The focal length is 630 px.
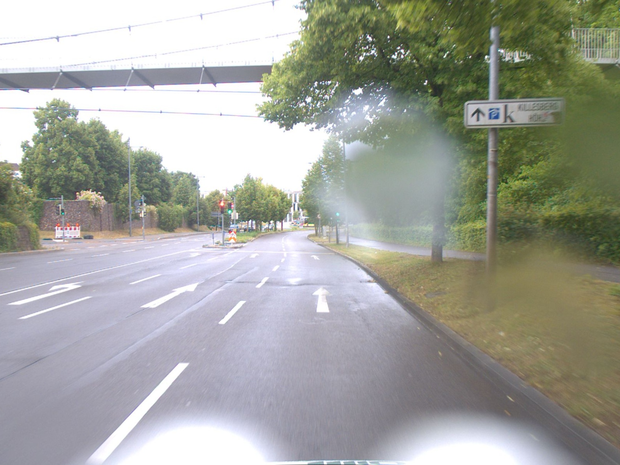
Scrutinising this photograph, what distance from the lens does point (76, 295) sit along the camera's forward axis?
1346 centimetres

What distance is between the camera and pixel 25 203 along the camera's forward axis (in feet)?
121

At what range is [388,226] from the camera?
62.6 metres

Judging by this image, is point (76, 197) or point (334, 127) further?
point (76, 197)

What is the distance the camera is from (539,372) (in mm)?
6064

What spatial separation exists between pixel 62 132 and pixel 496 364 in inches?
2757

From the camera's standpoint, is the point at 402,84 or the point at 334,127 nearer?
the point at 402,84

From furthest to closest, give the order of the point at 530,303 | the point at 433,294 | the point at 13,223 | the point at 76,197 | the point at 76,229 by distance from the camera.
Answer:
the point at 76,197, the point at 76,229, the point at 13,223, the point at 433,294, the point at 530,303

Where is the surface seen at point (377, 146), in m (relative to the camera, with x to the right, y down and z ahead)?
(2.00, -2.43, 18.50)

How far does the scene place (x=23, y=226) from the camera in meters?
33.0

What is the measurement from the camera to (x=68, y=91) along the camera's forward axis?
21399 millimetres

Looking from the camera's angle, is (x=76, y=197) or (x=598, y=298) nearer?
(x=598, y=298)

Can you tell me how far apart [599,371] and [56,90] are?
24384mm

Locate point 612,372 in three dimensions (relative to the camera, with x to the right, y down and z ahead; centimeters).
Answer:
(266, 117, 545)

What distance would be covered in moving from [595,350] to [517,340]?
4.88 ft

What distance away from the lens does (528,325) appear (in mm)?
7783

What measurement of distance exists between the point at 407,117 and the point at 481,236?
1595 centimetres

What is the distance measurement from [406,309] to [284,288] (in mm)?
4613

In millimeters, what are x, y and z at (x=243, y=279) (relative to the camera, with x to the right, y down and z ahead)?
(-1875, 1281, 17858)

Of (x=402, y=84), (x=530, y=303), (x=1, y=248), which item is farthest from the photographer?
(x=1, y=248)

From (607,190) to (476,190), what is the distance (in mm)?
18206

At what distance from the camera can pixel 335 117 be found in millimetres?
15438

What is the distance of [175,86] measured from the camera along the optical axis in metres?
25.5
